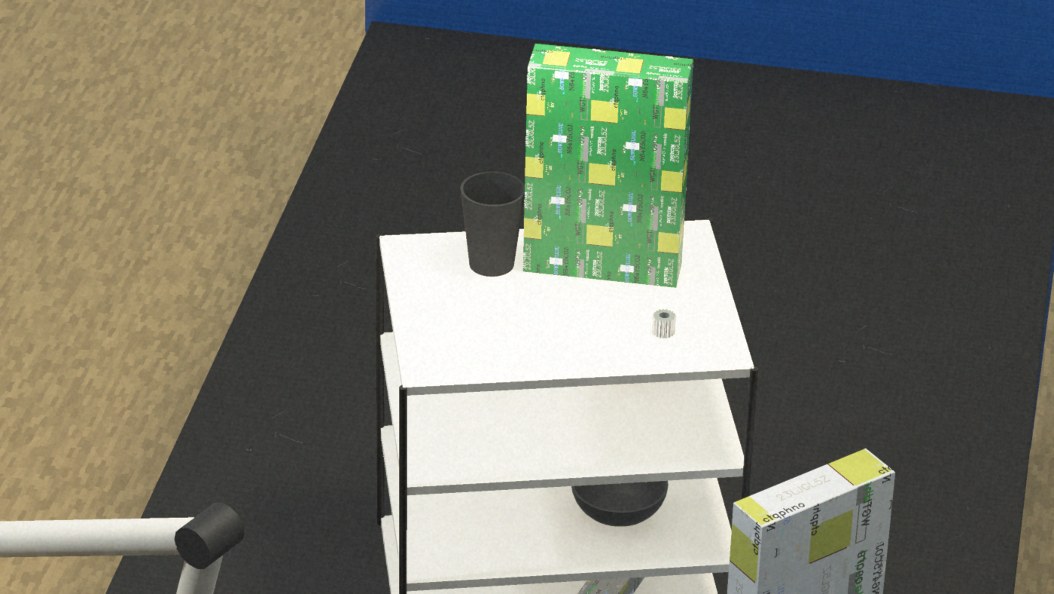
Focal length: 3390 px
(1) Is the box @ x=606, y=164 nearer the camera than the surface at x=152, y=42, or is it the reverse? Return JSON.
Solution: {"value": "box @ x=606, y=164"}
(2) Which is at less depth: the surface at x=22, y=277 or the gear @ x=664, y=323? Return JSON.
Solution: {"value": "gear @ x=664, y=323"}
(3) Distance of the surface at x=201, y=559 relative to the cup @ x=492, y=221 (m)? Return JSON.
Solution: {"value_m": 0.54}
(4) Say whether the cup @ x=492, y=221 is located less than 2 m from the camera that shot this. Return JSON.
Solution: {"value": false}
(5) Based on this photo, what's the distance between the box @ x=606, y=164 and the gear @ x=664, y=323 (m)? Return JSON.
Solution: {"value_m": 0.20}
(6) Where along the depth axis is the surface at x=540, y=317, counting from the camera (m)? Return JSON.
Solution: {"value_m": 3.92}
